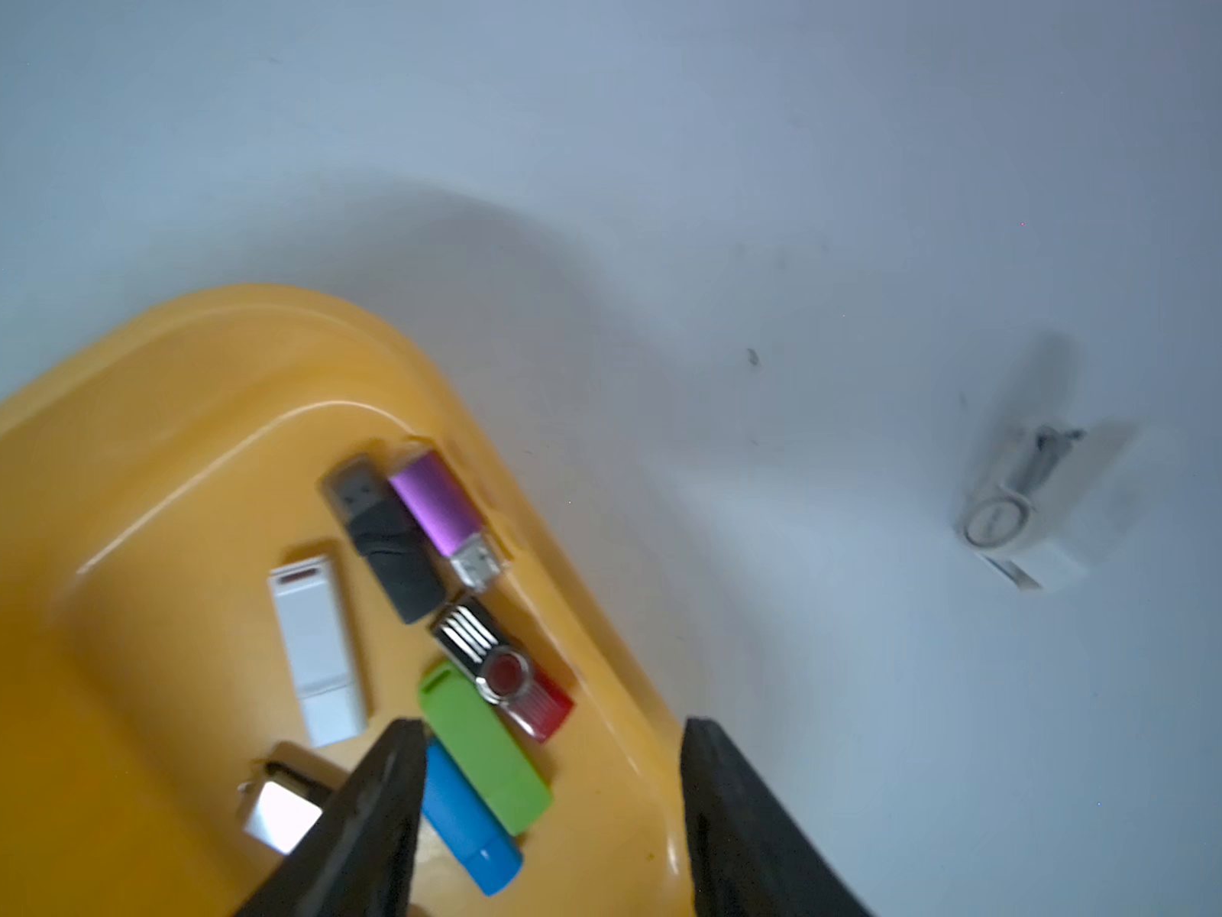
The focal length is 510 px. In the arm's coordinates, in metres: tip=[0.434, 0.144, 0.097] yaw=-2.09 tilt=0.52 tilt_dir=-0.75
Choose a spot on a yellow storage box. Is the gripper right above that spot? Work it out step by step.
Yellow storage box: at (43, 494)
Going straight down, the gripper lands at: (509, 622)
Error right in the image: about -0.136 m
Error up in the image: about 0.042 m
Image right, in the arm's axes = (cos(yaw), sin(yaw)) = (cos(-2.09), sin(-2.09)) = (-0.496, -0.868)
Image up, in the arm's axes = (-sin(yaw), cos(yaw)) = (0.868, -0.496)
Move = error right * image right + error up * image up = -0.136 * (-0.496, -0.868) + 0.042 * (0.868, -0.496) = (0.104, 0.097) m
New position = tip + move = (0.434, 0.144) + (0.104, 0.097) = (0.538, 0.241) m
Length of the move = sqrt(0.104^2 + 0.097^2) = 0.142 m
Lined up (within 0.02 m)? 0.142 >= 0.02, so no
